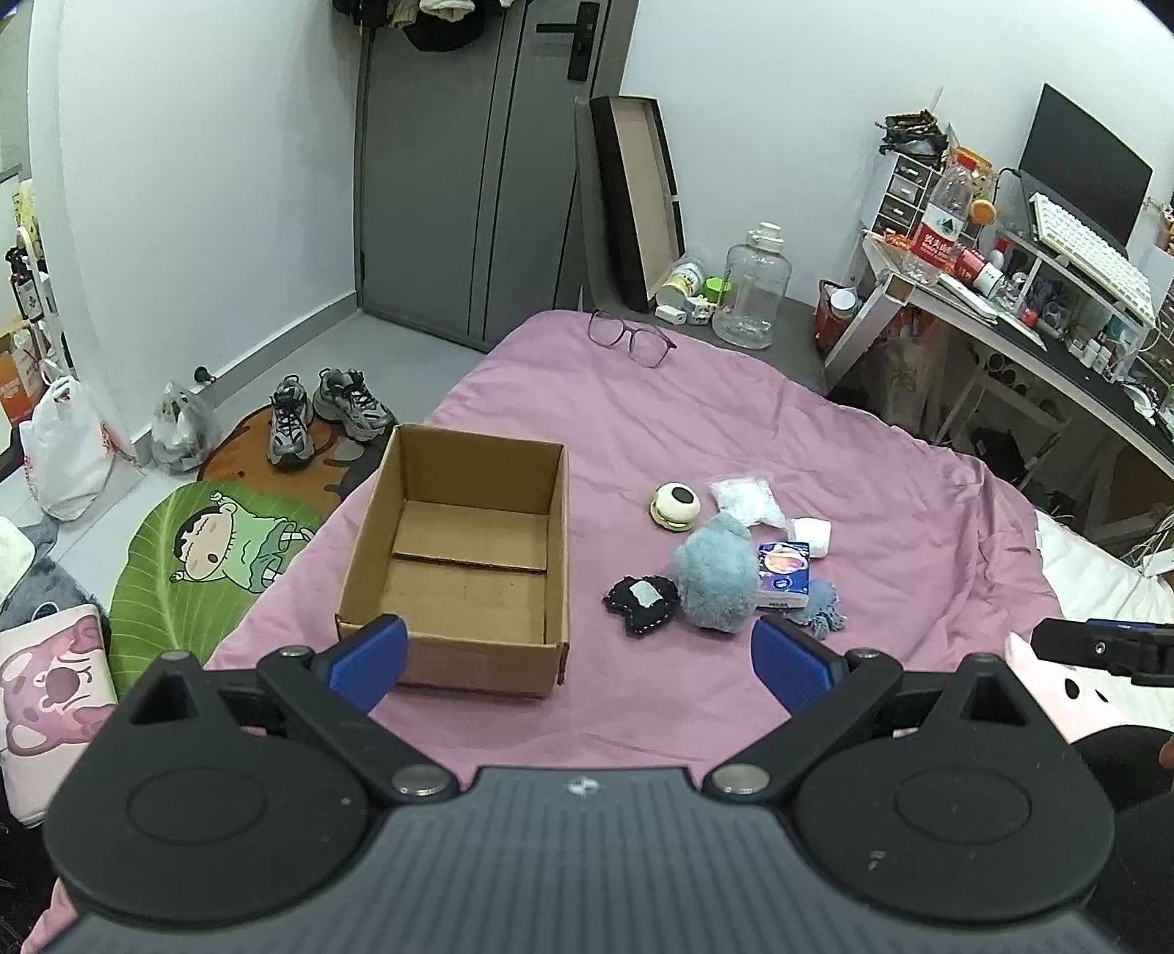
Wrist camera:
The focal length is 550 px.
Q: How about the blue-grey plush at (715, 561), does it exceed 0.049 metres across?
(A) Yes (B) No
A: (A) Yes
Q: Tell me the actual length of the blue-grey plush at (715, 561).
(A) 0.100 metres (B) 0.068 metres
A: (A) 0.100 metres
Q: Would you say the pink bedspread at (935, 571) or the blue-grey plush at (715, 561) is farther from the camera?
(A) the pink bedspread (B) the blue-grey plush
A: (A) the pink bedspread
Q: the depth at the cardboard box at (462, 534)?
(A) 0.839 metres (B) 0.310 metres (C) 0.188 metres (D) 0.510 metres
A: (D) 0.510 metres
